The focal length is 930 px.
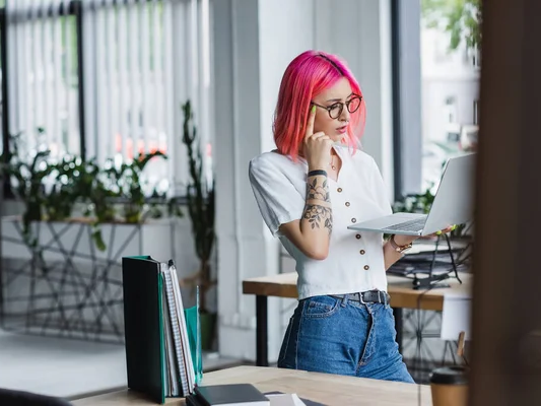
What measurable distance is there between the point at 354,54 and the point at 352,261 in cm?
406

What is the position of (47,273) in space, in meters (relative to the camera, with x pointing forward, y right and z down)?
(7.41, -1.78, 0.56)

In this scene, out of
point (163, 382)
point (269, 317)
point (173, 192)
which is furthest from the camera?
point (173, 192)

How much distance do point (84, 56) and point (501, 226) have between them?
24.3 ft

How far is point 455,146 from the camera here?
18.8ft

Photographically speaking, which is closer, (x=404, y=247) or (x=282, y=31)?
(x=404, y=247)

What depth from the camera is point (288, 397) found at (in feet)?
5.52

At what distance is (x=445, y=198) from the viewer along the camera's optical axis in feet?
6.98

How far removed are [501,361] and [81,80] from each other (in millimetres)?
7422

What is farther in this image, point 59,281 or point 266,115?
point 59,281

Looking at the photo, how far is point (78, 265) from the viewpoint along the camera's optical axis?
7532 millimetres

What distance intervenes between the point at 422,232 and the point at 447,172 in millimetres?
249

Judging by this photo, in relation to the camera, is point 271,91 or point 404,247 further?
point 271,91

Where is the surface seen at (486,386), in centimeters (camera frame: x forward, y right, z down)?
(37, 9, 7)

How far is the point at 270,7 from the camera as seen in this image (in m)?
5.81

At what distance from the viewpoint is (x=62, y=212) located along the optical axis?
6961 mm

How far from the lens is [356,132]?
232 centimetres

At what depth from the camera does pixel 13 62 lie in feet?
26.2

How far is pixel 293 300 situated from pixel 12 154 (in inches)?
104

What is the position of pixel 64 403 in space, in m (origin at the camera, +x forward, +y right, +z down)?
(1.32, -0.29, 0.28)

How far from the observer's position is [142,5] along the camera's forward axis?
700 cm

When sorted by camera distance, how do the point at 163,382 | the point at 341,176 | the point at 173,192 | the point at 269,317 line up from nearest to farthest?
1. the point at 163,382
2. the point at 341,176
3. the point at 269,317
4. the point at 173,192

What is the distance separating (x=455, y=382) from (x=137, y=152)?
5956mm
